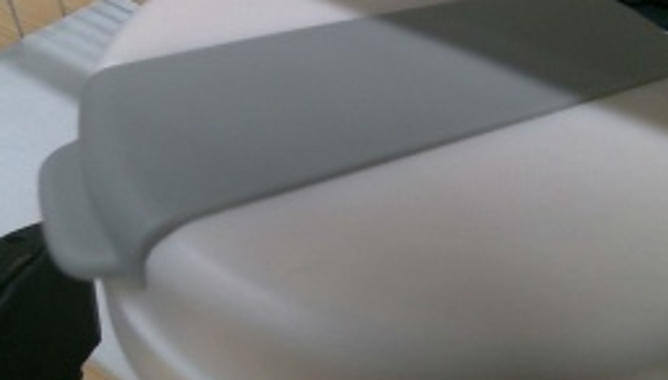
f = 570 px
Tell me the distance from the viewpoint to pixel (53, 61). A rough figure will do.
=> About 25 cm
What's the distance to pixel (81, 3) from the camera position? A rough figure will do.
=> About 31 cm
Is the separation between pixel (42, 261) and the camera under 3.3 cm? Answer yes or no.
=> No
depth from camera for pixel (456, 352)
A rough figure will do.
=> About 4 cm
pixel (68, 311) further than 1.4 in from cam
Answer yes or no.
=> Yes
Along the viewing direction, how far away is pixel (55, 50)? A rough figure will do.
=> About 25 cm
